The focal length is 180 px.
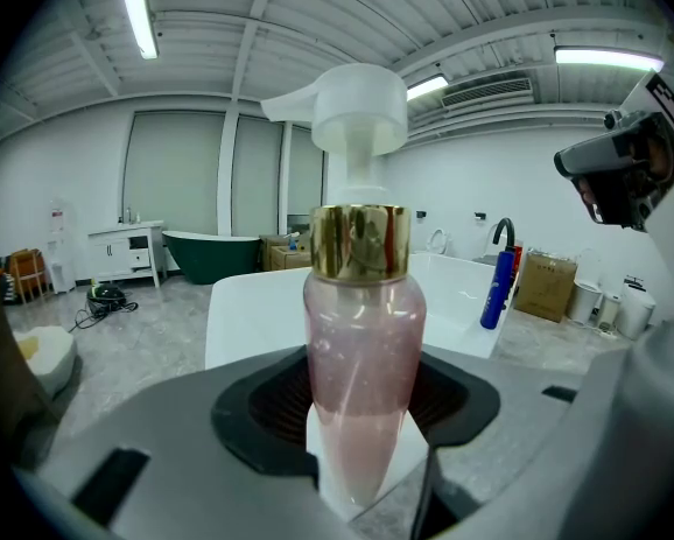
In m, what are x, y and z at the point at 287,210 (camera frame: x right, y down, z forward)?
(-0.958, -1.128, 3.218)

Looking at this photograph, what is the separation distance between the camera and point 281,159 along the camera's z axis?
282.2 centimetres

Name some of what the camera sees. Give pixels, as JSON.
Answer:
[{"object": "clear pink pump bottle", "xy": [363, 358]}]

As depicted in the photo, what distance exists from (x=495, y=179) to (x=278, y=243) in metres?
3.563

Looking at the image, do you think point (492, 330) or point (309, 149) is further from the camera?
point (309, 149)

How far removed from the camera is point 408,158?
3355mm

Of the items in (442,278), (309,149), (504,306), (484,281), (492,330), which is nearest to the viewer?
(492,330)

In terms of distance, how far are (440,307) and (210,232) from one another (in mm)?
3363

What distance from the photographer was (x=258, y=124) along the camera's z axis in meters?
2.461

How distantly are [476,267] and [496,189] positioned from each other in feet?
7.386

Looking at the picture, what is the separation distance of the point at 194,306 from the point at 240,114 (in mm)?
3106

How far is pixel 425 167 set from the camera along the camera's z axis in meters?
3.072

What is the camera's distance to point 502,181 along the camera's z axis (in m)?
1.932

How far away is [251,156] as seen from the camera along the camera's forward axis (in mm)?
2602

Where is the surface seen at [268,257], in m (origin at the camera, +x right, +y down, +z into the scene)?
(-0.923, -0.168, 2.318)

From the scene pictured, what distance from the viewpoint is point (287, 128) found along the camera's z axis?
2649mm

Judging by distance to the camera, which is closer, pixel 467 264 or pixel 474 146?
pixel 467 264

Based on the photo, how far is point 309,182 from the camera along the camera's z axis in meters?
3.287
